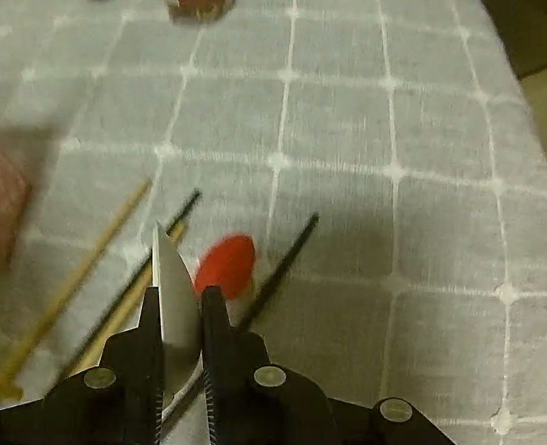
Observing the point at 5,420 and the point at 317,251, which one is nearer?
the point at 5,420

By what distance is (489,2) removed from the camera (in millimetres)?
463

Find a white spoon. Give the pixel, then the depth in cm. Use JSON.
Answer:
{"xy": [174, 293], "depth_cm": 11.1}

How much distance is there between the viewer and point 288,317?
0.671ft

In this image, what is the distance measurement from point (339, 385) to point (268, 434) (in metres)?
0.13

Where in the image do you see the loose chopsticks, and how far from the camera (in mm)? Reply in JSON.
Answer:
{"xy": [76, 285], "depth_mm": 210}

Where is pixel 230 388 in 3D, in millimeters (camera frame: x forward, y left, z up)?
(81, 8, -35)

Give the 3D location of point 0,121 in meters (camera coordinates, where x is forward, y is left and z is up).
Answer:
(0.263, 0.212, 0.079)

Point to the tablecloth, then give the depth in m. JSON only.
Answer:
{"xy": [382, 159], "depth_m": 0.242}

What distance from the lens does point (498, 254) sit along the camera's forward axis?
0.701 ft

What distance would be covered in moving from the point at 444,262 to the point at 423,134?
3.34 inches

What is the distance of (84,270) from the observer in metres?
0.21

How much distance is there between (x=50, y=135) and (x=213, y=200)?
13.5 cm

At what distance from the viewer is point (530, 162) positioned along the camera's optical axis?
0.776ft

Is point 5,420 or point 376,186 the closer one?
point 5,420

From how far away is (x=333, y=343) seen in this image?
19.8 cm

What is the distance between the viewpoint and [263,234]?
0.23 m

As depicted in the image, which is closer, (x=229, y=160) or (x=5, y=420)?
(x=5, y=420)

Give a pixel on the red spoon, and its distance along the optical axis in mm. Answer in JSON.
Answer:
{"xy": [226, 256], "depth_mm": 213}

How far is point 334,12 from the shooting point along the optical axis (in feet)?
0.98

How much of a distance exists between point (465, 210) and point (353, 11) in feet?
0.60
